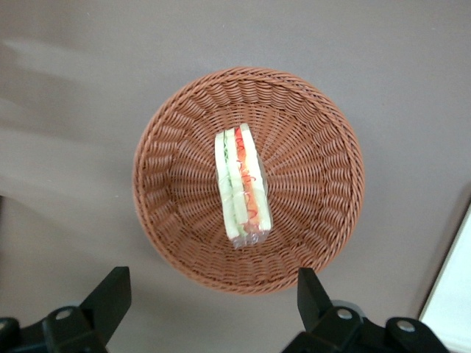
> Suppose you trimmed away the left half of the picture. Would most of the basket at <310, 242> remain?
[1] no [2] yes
2
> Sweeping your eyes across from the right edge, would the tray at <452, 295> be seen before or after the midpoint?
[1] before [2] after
1
